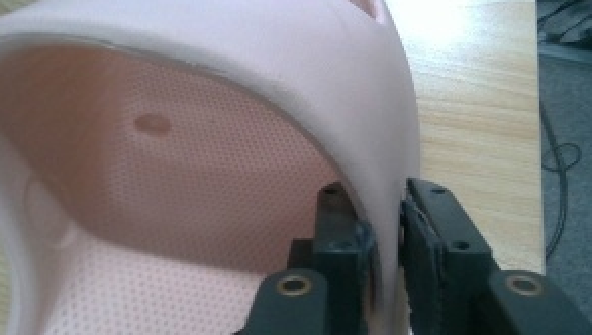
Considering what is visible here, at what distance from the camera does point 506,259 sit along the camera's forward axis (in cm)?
13.7

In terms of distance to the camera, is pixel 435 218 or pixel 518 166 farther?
pixel 518 166

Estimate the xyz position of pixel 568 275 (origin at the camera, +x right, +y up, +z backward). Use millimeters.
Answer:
(518, -204, -770)

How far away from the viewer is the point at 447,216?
8.3cm

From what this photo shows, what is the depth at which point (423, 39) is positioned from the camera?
0.640 ft

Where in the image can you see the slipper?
(196,99)

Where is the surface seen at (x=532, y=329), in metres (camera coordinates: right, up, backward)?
(0.033, -0.022, -0.056)

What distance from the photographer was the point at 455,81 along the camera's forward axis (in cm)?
18.1

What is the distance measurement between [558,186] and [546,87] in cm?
28.5

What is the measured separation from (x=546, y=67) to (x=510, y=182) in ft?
3.597

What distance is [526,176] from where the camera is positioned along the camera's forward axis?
153 mm

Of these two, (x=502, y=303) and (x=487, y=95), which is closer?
(x=502, y=303)

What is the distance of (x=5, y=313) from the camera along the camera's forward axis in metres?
0.132

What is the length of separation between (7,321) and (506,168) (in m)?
0.164

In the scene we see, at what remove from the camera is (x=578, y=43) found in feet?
3.531

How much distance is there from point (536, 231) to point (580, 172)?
3.031 ft

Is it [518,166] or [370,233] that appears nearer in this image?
[370,233]

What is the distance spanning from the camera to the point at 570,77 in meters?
1.043
